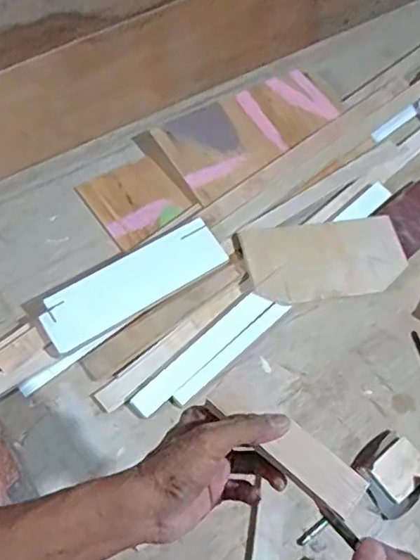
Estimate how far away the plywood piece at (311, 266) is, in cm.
85.2
